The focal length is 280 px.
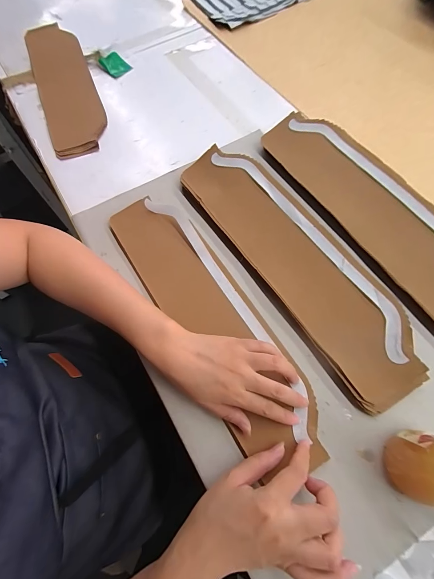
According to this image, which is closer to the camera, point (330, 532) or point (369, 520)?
point (330, 532)

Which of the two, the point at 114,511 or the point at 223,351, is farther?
the point at 114,511

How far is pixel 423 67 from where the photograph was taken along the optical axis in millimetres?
578

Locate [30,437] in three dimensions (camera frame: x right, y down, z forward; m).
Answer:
(-0.181, 0.141, 0.253)

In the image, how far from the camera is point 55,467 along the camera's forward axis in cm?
29.9

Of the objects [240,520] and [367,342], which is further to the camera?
[367,342]

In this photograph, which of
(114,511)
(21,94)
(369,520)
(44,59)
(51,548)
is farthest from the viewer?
(44,59)

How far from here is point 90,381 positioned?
0.410 m

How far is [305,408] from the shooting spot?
0.334m

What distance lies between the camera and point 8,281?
11.83 inches

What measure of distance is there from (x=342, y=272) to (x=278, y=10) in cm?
68.7

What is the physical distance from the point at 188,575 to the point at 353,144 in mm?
580

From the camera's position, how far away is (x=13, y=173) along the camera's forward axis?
114.4 cm

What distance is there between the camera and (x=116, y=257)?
1.325 feet

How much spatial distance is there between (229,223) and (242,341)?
7.07 inches

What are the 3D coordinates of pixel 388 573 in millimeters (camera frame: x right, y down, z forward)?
(158, 268, 282)

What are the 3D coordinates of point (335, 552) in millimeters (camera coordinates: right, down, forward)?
(95, 218, 244)

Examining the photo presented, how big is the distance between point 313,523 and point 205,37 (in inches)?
33.52

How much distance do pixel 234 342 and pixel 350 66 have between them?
61.7 centimetres

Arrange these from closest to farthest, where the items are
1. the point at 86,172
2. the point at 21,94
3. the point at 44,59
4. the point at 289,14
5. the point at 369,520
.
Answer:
the point at 369,520 < the point at 86,172 < the point at 21,94 < the point at 44,59 < the point at 289,14

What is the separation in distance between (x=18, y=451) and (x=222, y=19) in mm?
869

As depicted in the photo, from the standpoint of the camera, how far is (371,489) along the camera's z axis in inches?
12.29

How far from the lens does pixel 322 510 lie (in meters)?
0.259
